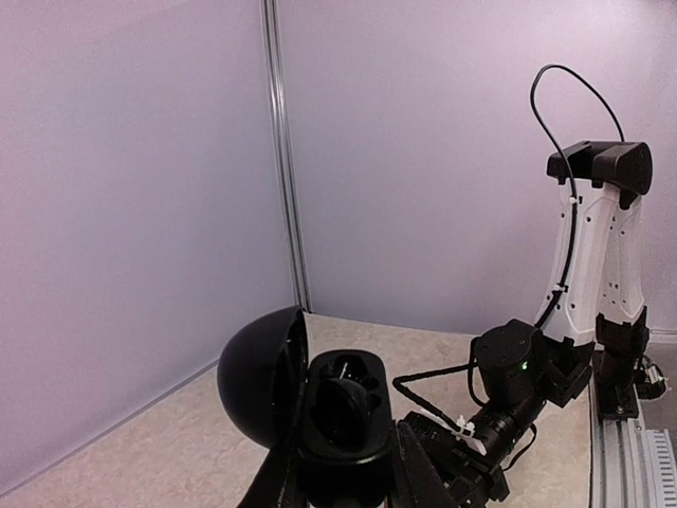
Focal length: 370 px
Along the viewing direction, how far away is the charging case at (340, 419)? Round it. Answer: 8 centimetres.
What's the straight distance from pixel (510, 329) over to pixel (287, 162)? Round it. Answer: 76 centimetres.
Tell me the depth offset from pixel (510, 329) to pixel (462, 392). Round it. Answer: 23 centimetres.
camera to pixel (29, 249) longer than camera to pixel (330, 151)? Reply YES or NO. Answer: NO.
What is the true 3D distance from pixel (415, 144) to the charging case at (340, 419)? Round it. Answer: 78 centimetres.
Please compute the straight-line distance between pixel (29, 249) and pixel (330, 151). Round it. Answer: 69 centimetres.
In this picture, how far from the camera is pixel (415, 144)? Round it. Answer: 79 centimetres.
